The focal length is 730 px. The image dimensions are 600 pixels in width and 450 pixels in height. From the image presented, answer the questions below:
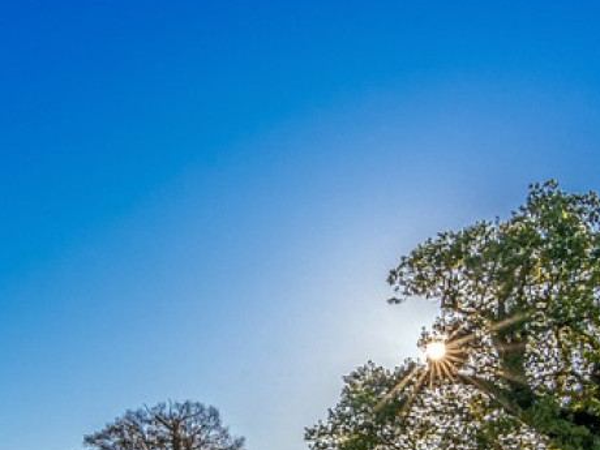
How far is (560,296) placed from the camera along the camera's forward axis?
24779mm

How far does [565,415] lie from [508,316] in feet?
12.8

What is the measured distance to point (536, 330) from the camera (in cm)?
2564

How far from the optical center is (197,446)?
64479 mm

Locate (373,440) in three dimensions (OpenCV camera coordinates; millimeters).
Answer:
(2708, 8026, 26346)

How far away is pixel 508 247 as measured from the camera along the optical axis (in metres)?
26.2

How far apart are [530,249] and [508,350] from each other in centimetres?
359

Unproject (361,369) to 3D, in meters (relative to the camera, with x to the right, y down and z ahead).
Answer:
(2.39, 5.77, 28.26)

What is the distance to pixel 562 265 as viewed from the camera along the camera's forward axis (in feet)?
83.7

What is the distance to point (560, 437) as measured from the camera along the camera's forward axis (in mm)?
23632

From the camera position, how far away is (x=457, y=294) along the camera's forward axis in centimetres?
2765

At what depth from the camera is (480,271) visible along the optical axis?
26753 mm

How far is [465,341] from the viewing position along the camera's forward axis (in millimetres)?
27115

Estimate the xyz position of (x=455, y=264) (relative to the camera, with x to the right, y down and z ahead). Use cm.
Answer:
(573, 163, 2767)
